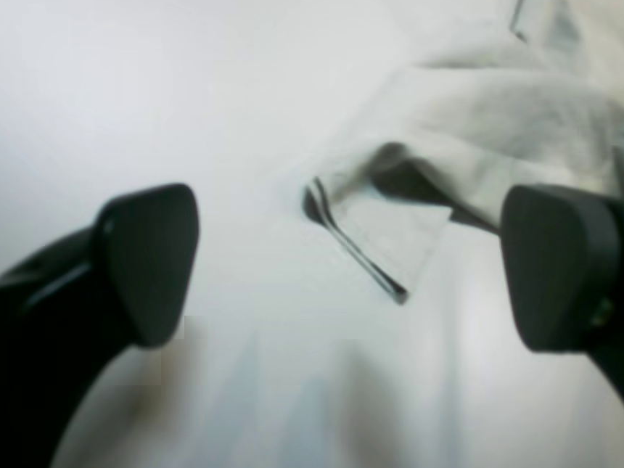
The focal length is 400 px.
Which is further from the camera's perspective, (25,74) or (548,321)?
(25,74)

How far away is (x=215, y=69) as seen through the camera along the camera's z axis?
0.20 meters

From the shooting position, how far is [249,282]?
0.20 meters

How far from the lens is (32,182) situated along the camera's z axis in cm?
16.7

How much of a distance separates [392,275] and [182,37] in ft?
0.54

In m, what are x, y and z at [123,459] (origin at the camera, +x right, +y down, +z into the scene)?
(-0.077, 0.093, 0.170)

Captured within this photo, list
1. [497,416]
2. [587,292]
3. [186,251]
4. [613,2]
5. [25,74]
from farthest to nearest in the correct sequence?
1. [613,2]
2. [497,416]
3. [25,74]
4. [186,251]
5. [587,292]

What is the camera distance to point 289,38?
22.0 centimetres

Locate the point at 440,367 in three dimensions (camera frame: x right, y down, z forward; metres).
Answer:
(0.083, 0.086, 0.246)

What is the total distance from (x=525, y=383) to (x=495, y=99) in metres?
0.21

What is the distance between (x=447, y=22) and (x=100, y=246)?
29.3cm

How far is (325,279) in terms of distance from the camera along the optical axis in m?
0.22

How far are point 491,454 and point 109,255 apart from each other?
0.951 ft

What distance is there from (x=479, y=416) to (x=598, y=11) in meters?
0.41

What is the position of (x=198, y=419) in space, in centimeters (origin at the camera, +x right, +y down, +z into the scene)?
(-5.1, 8.4, 18.4)

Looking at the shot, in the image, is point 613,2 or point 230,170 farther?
point 613,2

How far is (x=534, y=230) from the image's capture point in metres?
0.08

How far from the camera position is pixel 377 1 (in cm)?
25.0

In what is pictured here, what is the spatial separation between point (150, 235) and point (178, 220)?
0.01m

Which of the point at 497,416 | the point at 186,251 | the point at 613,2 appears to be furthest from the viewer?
the point at 613,2

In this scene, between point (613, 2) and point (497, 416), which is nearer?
point (497, 416)

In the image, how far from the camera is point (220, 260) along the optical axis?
19.3 centimetres

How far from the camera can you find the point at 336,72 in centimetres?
23.2
